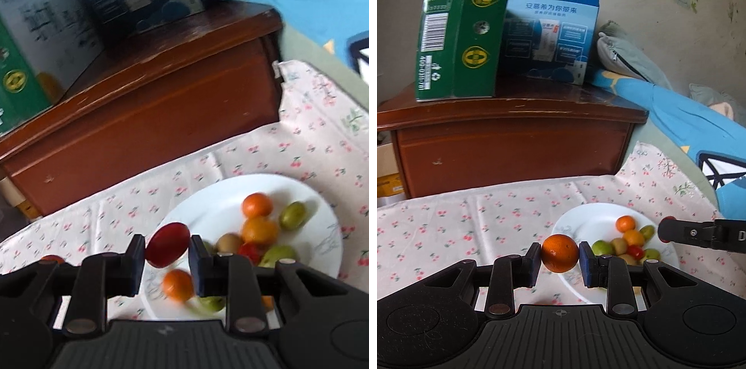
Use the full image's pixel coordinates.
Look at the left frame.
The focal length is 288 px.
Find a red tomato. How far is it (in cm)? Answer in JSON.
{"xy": [167, 249], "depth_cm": 13.6}
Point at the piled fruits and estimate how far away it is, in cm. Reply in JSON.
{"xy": [261, 231], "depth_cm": 24.9}
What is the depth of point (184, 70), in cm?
34.8
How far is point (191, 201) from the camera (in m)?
0.345
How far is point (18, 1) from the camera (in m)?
0.308
